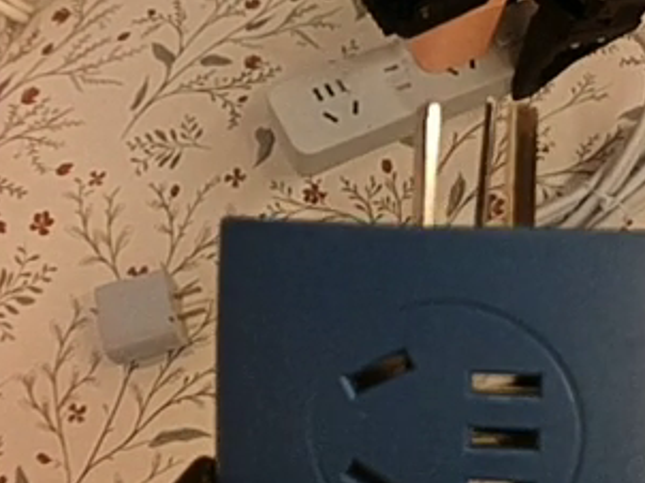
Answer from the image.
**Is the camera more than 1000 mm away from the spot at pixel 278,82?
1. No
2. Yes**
1.

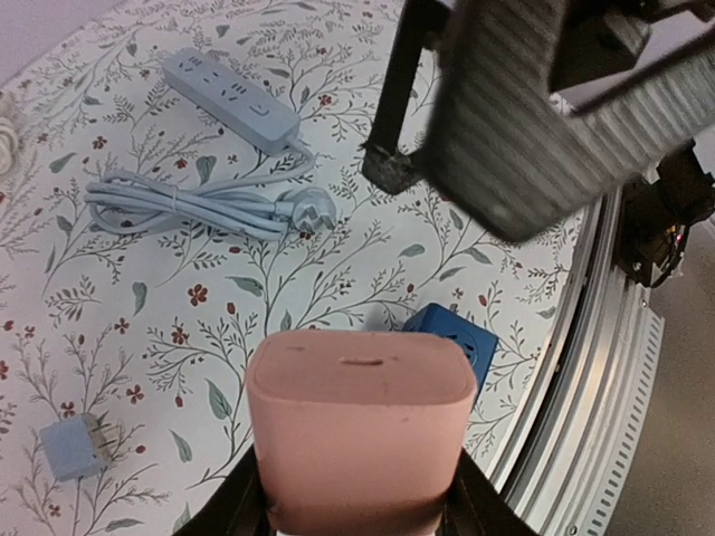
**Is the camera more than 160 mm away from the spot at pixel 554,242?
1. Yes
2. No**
1.

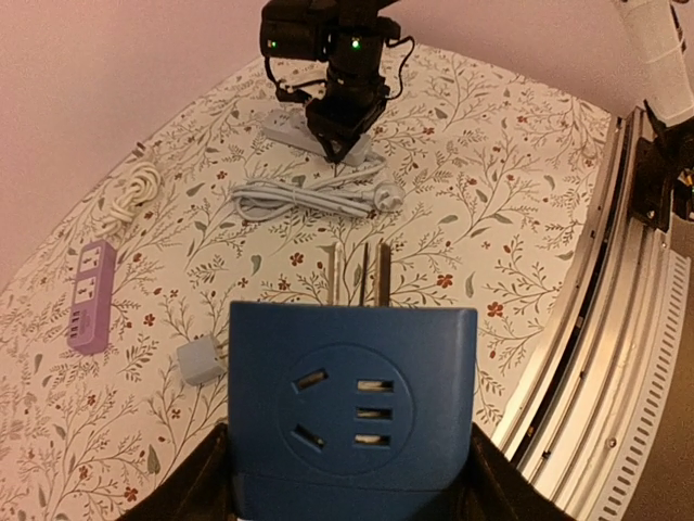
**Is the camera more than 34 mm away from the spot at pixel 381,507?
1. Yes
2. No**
1.

